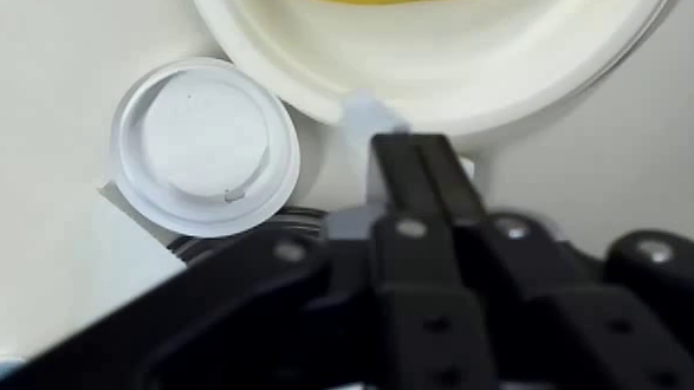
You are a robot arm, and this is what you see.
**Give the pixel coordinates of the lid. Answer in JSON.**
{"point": [205, 148]}

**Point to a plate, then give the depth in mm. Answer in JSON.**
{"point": [339, 45], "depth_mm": 403}

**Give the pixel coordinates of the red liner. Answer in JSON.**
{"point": null}

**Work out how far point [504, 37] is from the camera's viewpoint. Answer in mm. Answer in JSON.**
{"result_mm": 407}

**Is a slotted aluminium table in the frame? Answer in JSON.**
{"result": false}

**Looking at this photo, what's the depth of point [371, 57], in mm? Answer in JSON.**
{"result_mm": 407}

